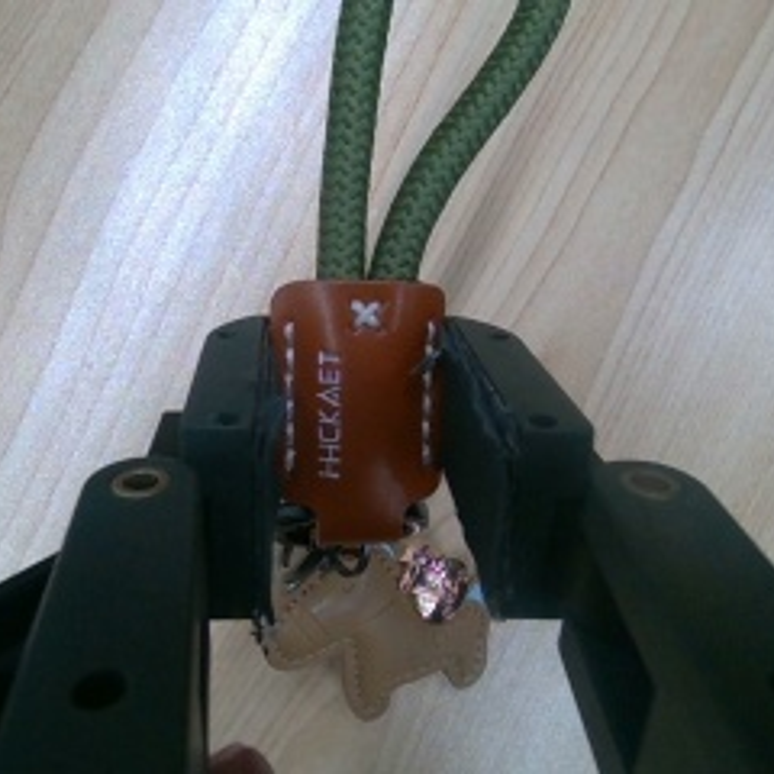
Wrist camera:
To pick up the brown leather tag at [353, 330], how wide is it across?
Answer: Roughly 2.0 cm.
